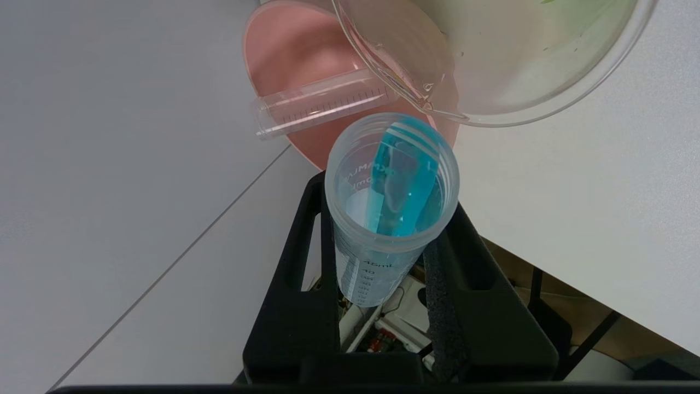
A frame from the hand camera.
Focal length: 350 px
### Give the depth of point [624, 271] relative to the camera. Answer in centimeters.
Close to 27.5 centimeters.

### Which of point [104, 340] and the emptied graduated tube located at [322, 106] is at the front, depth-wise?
The emptied graduated tube located at [322, 106] is the nearer one.

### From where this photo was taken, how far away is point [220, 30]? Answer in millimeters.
Approximately 285 millimeters.

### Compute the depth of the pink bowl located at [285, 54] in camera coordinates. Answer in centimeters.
I'd estimate 24.9 centimeters.

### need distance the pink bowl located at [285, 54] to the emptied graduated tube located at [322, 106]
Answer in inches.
1.8 inches or so.

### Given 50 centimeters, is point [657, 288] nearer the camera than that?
yes

